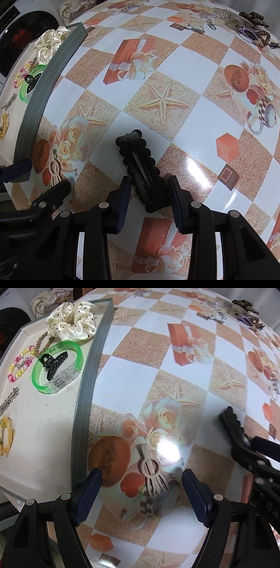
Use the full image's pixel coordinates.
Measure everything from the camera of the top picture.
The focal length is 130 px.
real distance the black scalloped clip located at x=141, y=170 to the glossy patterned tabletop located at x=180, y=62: 143 millimeters
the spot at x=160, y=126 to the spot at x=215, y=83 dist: 93 millimeters
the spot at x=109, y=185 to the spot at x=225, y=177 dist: 125 millimeters
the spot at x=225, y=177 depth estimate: 116 millimeters
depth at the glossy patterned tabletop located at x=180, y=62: 148 millimeters
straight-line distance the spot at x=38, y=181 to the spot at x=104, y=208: 151 millimeters
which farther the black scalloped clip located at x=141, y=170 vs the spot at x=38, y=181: The spot at x=38, y=181
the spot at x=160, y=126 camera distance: 136 millimeters
